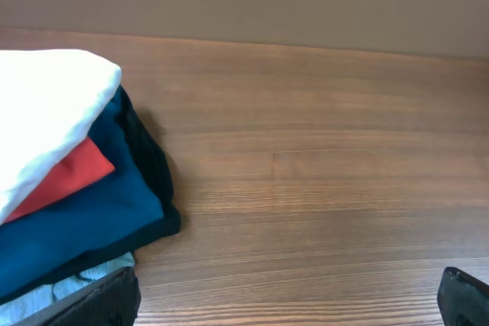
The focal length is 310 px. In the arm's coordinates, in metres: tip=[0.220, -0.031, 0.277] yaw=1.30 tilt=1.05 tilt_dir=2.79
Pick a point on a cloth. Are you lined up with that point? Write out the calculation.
Cloth: at (85, 166)
Spot straight below the gripper: below the picture
Error right in the picture ≈ -0.166 m
Error up in the picture ≈ 0.134 m
Picture right, in the arm's axes = (cos(yaw), sin(yaw)) = (cos(1.30), sin(1.30)) = (0.267, 0.964)
Picture up, in the arm's axes = (-sin(yaw), cos(yaw)) = (-0.964, 0.267)
Move = error right × picture right + error up × picture up = -0.166 × (0.267, 0.964) + 0.134 × (-0.964, 0.267) = (-0.173, -0.124) m
Target = tip + move = (0.220, -0.031) + (-0.173, -0.124) = (0.047, -0.155) m
Distance to move = √((-0.173)² + (-0.124)²) = 0.213 m
Lined up (within 0.02 m)? 0.213 ≥ 0.02, so no
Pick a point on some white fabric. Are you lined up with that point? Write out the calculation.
White fabric: at (52, 87)
Spot straight below the gripper: below the picture
Error right in the picture ≈ -0.196 m
Error up in the picture ≈ 0.186 m
Picture right, in the arm's axes = (cos(yaw), sin(yaw)) = (cos(1.30), sin(1.30)) = (0.267, 0.964)
Picture up, in the arm's axes = (-sin(yaw), cos(yaw)) = (-0.964, 0.267)
Move = error right × picture right + error up × picture up = -0.196 × (0.267, 0.964) + 0.186 × (-0.964, 0.267) = (-0.232, -0.139) m
Target = tip + move = (0.220, -0.031) + (-0.232, -0.139) = (-0.012, -0.170) m
Distance to move = √((-0.232)² + (-0.139)²) = 0.270 m
Lined up (within 0.02 m)? 0.270 ≥ 0.02, so no
